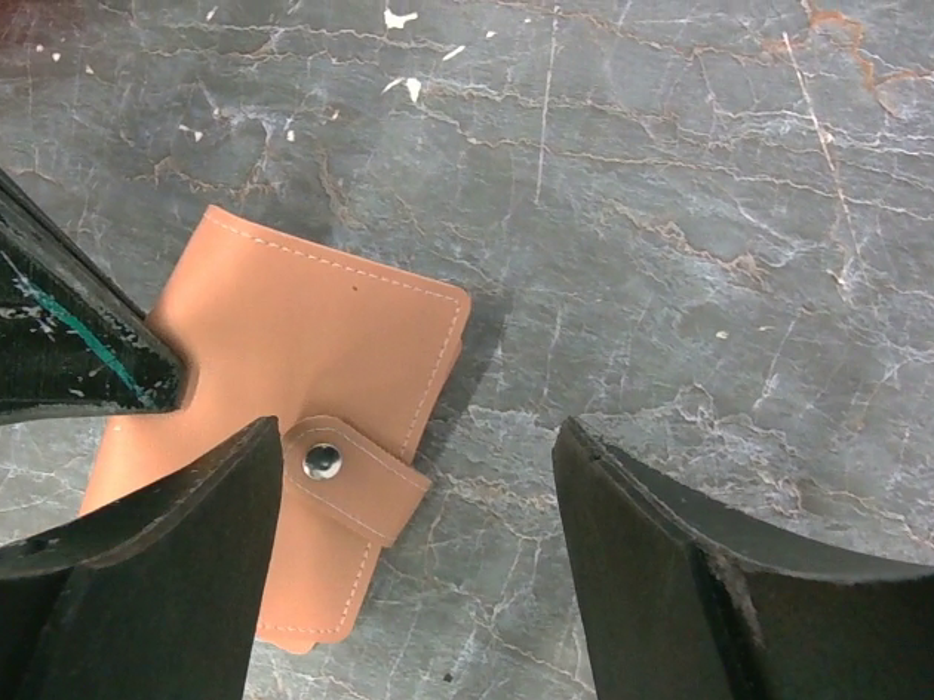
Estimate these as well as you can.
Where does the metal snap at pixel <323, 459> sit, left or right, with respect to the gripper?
Looks like left.
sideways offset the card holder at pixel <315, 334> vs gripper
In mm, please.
About 24 mm to the left.
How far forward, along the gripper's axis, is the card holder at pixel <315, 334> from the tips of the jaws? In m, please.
The card holder at pixel <315, 334>: 0.019 m.
